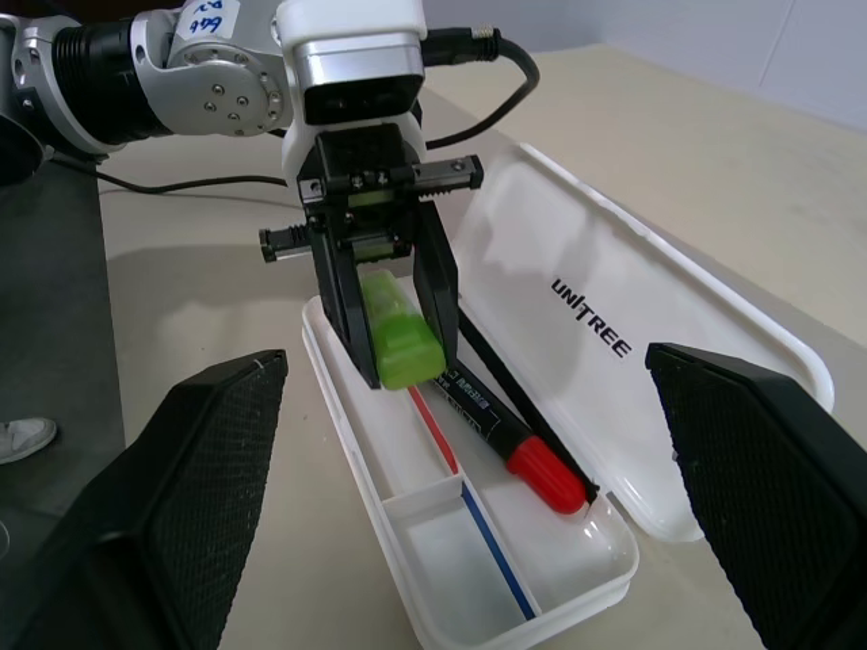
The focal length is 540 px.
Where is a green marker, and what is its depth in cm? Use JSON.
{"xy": [398, 339], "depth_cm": 19.5}
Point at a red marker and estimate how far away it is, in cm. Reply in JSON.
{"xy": [522, 455], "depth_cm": 22.4}
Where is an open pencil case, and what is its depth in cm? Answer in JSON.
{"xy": [541, 597], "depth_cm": 19.7}
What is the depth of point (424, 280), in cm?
21.2
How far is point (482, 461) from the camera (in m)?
0.243
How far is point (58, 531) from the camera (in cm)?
5.5
